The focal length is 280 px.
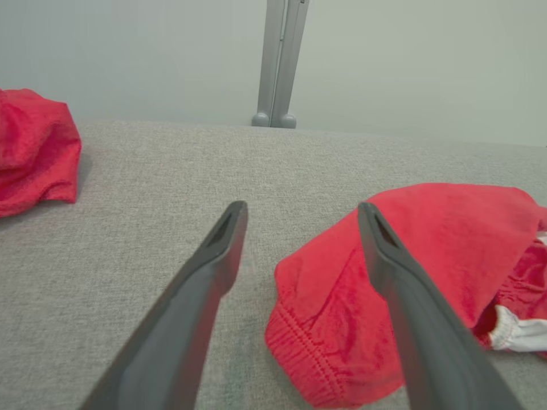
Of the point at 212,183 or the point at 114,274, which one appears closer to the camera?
the point at 114,274

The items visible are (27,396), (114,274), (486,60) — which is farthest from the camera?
(486,60)

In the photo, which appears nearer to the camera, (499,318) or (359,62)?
(499,318)

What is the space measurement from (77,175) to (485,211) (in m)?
0.31

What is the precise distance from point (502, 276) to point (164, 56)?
61.2cm

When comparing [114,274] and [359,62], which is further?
[359,62]

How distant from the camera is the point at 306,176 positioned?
271 mm

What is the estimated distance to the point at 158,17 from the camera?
1.608 ft

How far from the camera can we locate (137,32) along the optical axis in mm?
503

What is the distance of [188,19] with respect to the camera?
1.635 feet

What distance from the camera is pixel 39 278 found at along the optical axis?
0.555ft

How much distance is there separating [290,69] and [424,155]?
0.37 meters

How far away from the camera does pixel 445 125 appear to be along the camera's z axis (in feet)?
2.40

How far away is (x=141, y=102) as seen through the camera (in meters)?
0.59

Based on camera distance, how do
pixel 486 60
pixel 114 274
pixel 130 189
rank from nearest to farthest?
1. pixel 114 274
2. pixel 130 189
3. pixel 486 60

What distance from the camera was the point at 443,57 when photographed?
1.963ft

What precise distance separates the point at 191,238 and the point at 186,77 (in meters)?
0.48

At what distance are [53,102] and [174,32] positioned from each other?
1.258 ft

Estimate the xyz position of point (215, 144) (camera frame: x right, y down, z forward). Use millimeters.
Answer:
(-60, -64, 298)

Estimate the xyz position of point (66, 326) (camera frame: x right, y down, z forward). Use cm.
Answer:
(-10.9, 6.4, 15.3)

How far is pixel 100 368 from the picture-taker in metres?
0.14

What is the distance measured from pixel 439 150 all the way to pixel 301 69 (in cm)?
35.3

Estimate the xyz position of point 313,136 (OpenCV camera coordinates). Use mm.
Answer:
(51, -88, 349)
